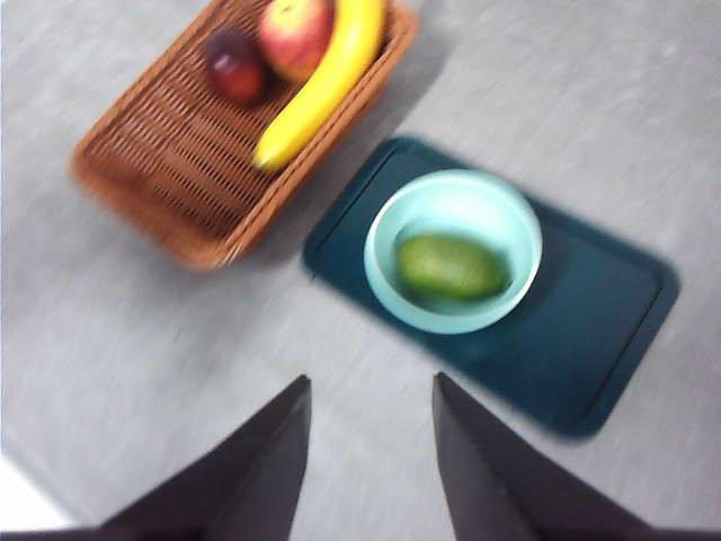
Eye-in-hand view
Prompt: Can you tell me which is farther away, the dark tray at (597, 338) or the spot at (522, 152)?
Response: My answer is the spot at (522, 152).

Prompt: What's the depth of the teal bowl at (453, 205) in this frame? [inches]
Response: 15.3 inches or so.

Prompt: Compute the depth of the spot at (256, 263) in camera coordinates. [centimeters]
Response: Estimated at 44.5 centimeters.

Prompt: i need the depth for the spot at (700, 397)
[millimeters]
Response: Approximately 354 millimeters.

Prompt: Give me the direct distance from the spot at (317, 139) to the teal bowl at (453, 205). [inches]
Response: About 4.7 inches apart.

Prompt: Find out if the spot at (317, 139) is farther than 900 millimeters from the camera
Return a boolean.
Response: false

